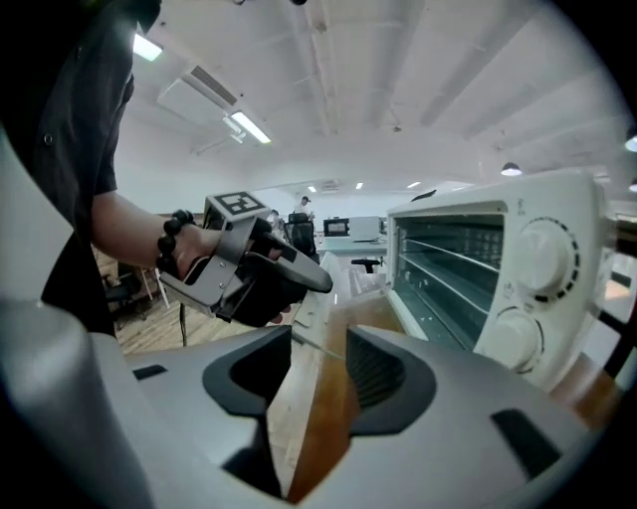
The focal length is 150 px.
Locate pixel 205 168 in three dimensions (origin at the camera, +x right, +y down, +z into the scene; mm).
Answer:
(-2757, -2037, 2865)

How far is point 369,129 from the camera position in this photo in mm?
3109

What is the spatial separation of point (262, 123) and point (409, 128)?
11.933 feet

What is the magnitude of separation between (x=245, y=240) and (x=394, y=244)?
14.62 inches

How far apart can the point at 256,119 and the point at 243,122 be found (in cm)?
66.3

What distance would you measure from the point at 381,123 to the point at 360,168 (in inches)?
50.91

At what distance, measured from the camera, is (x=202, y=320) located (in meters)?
1.855

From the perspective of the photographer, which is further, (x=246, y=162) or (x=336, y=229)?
(x=246, y=162)

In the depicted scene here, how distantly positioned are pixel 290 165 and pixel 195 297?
4.449m

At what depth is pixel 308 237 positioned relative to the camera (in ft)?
7.644

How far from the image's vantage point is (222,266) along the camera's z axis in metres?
0.130

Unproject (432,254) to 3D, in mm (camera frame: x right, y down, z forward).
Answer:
(307, 6, 348)

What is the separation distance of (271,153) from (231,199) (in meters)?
4.617

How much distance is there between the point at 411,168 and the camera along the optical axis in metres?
3.283

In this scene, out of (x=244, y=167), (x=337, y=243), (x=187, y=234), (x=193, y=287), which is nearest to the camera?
(x=193, y=287)

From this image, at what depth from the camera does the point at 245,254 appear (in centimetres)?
14.7

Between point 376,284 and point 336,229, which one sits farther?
point 336,229

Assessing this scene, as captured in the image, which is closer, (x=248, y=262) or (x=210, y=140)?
(x=248, y=262)

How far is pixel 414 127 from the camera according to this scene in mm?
2836

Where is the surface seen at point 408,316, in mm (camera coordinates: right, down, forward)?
(197, 142, 285)

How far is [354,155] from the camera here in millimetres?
3437

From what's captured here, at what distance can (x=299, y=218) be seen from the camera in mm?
2356

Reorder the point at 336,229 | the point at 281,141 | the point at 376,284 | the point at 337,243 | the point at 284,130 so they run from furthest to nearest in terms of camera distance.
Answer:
the point at 281,141
the point at 284,130
the point at 336,229
the point at 337,243
the point at 376,284
